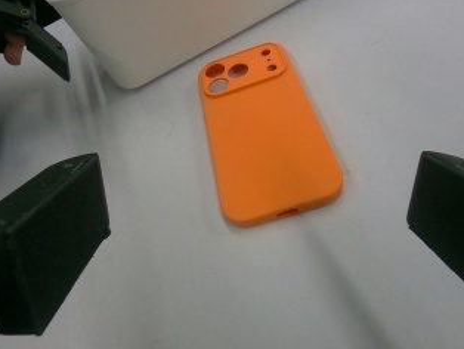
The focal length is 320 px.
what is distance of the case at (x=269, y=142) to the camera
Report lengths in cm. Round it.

Looks like 21 centimeters.

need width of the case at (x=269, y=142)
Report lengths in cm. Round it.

About 7 centimeters, judging by the image.

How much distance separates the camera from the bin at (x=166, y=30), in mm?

Estimated at 261 millimeters.

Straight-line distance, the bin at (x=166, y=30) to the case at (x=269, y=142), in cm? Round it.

About 13 centimeters apart.

